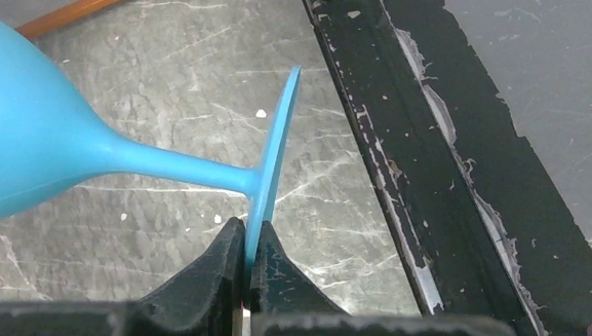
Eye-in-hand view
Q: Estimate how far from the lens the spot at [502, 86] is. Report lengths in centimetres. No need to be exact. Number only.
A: 37
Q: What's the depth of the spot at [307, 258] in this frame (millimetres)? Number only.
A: 351
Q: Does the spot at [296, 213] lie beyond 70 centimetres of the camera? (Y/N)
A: N
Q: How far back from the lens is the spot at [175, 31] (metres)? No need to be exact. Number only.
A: 0.48
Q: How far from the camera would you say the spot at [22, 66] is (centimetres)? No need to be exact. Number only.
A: 13
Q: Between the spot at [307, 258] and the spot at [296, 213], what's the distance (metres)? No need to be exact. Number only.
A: 0.04
